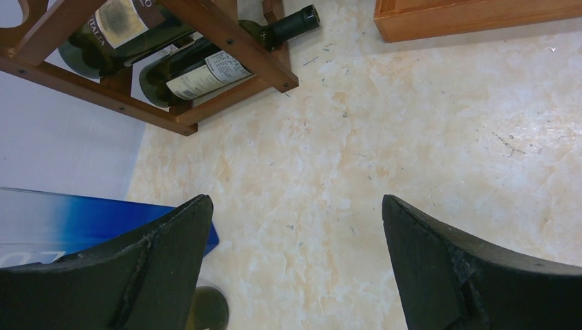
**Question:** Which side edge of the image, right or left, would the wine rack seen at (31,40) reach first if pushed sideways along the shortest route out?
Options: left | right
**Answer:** left

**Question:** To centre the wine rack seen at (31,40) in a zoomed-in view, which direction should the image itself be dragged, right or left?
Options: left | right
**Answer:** right

